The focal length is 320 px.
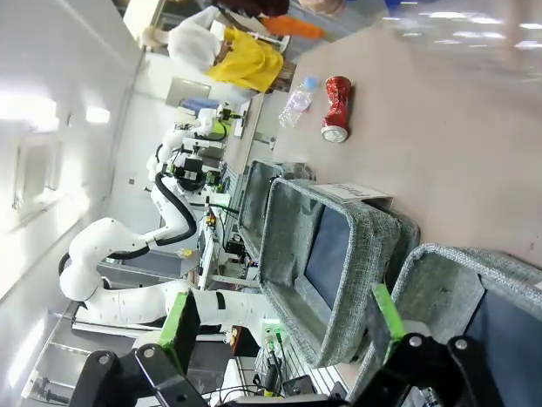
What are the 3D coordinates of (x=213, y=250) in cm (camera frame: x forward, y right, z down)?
(239.7, -44.6, 36.1)

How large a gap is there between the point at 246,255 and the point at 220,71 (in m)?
1.526

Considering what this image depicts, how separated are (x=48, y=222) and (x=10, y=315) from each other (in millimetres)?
1108

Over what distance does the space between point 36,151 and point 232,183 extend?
1.875 meters

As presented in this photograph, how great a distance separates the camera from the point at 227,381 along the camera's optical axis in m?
1.110

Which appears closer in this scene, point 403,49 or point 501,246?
point 501,246

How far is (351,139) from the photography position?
0.570m

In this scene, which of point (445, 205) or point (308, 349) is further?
point (308, 349)

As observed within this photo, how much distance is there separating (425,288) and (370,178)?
0.254 metres

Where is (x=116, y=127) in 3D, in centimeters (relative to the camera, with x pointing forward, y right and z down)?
(473.6, -256.0, -126.7)

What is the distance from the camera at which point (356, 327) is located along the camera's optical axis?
35.7 cm

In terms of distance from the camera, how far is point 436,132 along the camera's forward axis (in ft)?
1.182

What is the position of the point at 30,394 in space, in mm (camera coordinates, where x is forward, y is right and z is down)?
(435, -505, 395)

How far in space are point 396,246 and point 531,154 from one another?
0.192m

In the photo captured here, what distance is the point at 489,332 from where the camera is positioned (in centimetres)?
22.5

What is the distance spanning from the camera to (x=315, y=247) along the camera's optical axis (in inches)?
23.69

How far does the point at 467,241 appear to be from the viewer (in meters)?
0.287

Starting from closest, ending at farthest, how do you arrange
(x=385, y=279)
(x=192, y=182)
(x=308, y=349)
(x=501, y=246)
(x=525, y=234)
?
(x=525, y=234) → (x=501, y=246) → (x=385, y=279) → (x=308, y=349) → (x=192, y=182)

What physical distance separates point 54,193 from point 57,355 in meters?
1.809

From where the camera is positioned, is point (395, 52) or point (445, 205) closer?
point (445, 205)

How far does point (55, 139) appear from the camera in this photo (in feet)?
8.714

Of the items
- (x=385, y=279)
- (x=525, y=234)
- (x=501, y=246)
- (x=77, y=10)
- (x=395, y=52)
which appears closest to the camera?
(x=525, y=234)

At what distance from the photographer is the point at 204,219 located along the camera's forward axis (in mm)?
2852
